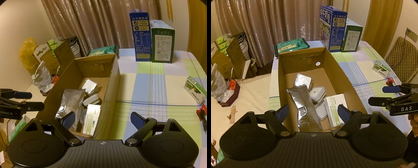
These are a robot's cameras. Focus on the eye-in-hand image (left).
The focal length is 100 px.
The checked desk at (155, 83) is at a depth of 395 mm.
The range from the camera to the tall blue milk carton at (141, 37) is 423 mm.
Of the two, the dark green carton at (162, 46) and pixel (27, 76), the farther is pixel (27, 76).
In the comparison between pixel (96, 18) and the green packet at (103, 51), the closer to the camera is the green packet at (103, 51).
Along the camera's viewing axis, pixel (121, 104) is 367 mm out.
